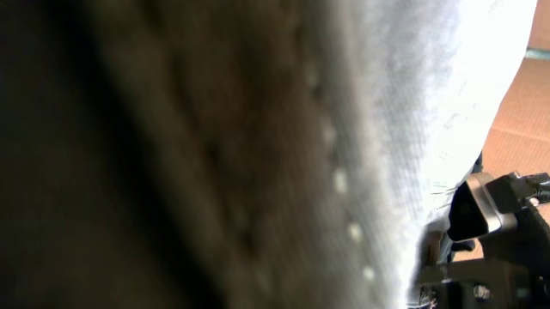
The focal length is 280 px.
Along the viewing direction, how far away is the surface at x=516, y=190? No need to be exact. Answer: I'd say 7 in.
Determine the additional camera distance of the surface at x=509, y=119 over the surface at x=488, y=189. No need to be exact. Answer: 23 in.
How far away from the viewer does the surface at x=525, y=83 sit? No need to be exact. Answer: The camera is 30 in from the surface at x=525, y=83.
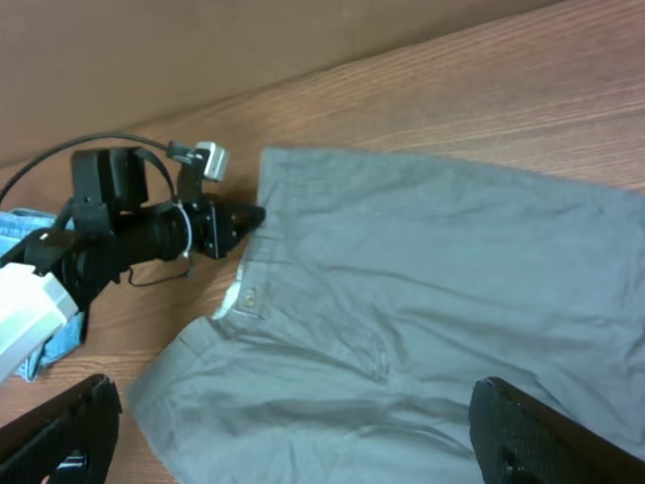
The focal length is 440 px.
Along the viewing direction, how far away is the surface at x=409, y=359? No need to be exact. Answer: I'd say 19 in.
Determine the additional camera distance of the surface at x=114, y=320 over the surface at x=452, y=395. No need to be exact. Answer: 6 in.
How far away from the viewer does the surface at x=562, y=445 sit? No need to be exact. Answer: The camera is 3 in from the surface at x=562, y=445.
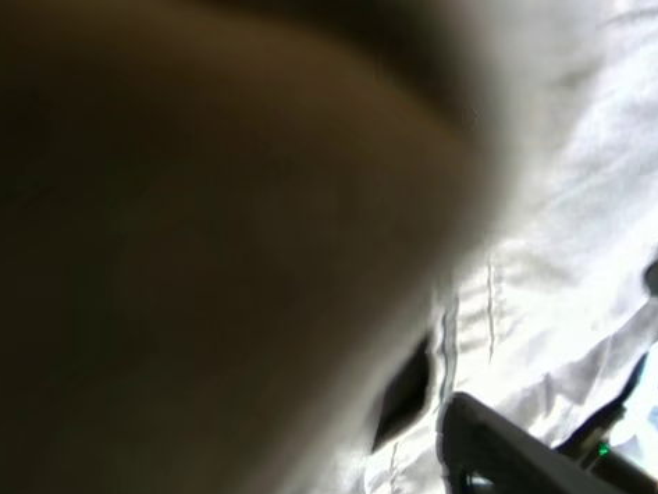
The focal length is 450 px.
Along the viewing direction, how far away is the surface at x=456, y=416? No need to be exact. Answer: I'd say 4 in.
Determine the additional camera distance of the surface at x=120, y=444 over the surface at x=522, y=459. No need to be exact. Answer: 1 in.
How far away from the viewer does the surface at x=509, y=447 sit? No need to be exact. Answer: The camera is 3 in from the surface at x=509, y=447.
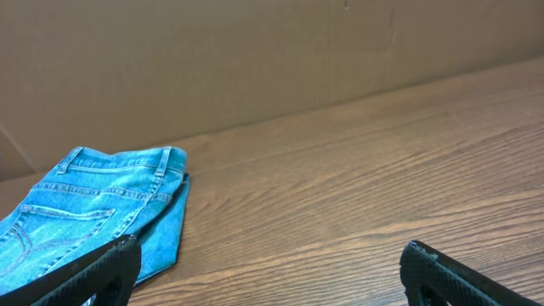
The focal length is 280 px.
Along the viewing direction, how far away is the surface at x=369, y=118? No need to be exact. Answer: I'd say 21 in.
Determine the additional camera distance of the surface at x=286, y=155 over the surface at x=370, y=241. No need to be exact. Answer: 7 in.
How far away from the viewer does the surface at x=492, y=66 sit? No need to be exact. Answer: The camera is 26 in from the surface at x=492, y=66.
